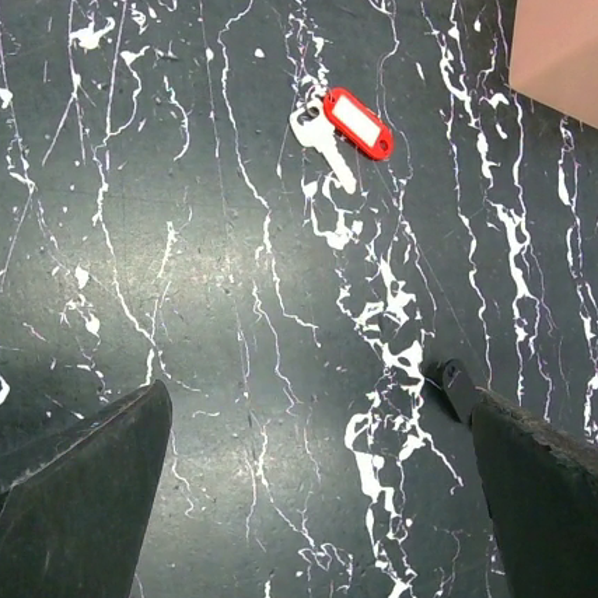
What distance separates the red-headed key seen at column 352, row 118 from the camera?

30.3 cm

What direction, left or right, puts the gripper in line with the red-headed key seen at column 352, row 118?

right

